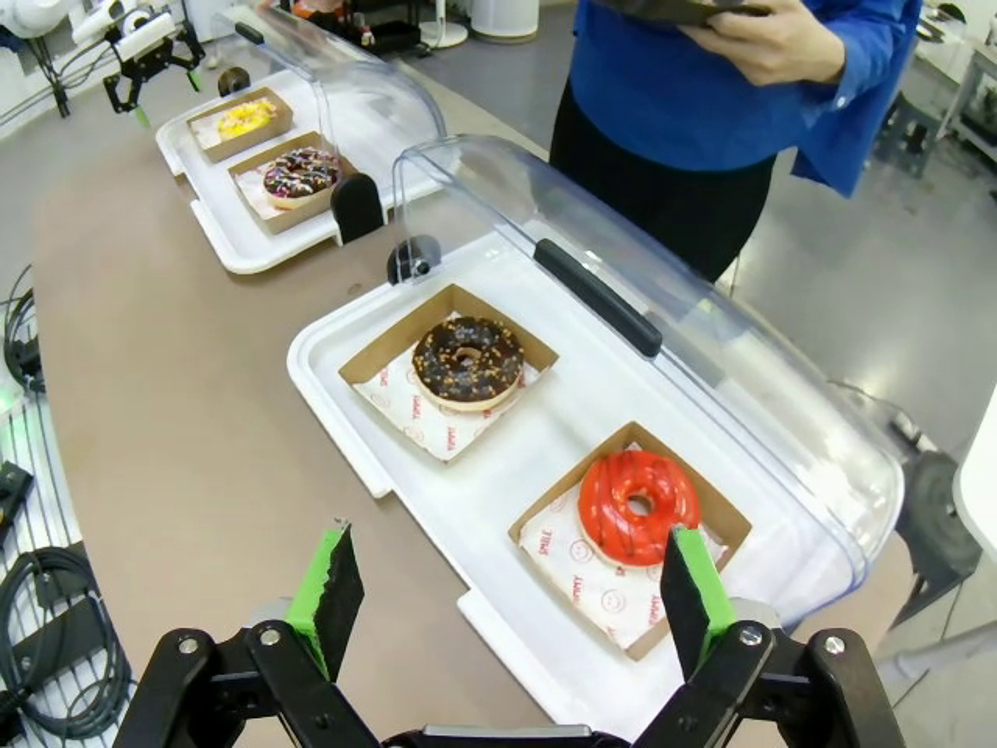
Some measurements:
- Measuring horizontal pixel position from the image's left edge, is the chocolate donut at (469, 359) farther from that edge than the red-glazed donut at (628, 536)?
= no
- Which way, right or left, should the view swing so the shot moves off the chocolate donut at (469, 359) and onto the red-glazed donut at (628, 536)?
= right
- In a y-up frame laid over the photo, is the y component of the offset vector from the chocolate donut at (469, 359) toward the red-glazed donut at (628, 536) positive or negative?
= negative
